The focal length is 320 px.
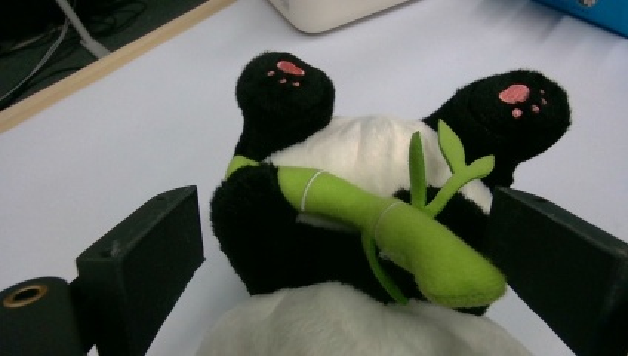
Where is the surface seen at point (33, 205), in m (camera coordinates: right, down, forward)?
(-0.246, 0.024, 0.279)

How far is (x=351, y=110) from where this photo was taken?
31.5 centimetres

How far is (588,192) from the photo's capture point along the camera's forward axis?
0.801 feet

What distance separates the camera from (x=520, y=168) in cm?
26.1

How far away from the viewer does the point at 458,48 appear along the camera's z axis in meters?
0.36

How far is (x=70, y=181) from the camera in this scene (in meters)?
0.29

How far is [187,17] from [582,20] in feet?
1.61

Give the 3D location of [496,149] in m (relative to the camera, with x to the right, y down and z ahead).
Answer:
(0.084, -0.014, 0.148)

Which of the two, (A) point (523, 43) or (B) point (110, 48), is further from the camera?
(B) point (110, 48)

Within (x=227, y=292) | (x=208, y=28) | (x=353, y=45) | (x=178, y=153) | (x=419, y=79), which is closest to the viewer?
(x=227, y=292)

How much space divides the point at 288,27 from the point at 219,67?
10.4 cm

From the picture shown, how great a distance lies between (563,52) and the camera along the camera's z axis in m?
0.34

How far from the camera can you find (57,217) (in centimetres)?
27.0

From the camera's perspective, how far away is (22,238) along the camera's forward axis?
0.855ft

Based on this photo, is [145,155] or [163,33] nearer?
[145,155]

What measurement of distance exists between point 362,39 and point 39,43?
7.417 ft

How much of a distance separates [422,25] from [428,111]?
0.14m
